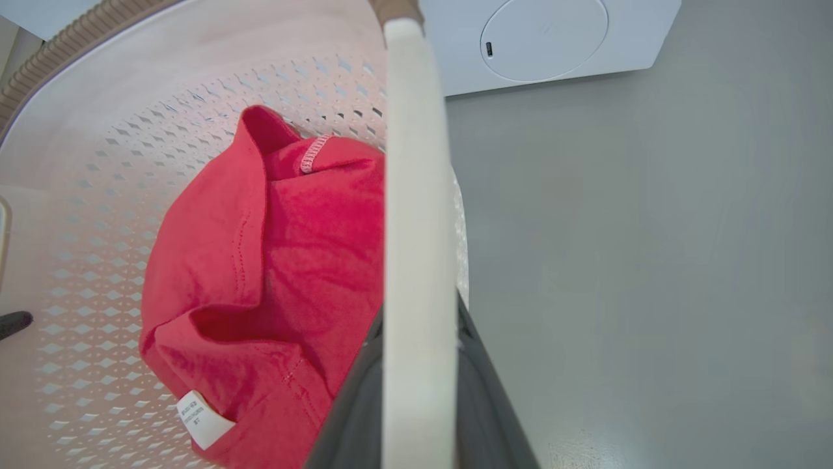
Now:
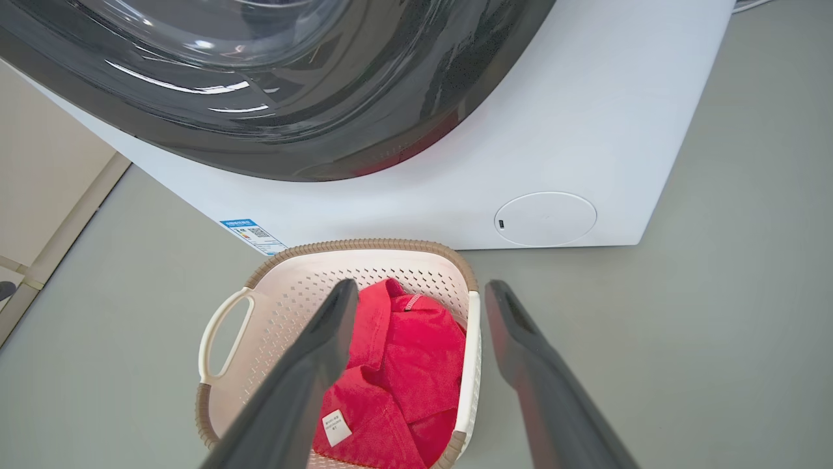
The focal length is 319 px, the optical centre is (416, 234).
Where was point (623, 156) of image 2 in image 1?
out of view
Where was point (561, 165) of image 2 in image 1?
out of view
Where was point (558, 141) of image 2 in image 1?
out of view
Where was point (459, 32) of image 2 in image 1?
out of view
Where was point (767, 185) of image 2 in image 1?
out of view
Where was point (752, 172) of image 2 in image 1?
out of view
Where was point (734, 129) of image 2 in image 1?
out of view
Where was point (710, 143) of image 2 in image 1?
out of view
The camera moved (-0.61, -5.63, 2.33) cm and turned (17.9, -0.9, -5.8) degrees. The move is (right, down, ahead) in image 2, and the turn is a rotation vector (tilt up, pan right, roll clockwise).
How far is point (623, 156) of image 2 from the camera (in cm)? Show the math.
Same point in image 1: out of view, so can't triangulate
Depth by eye ≈ 26.9 cm
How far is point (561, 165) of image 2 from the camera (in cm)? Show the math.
Same point in image 1: out of view, so can't triangulate
Depth by eye ≈ 28.8 cm
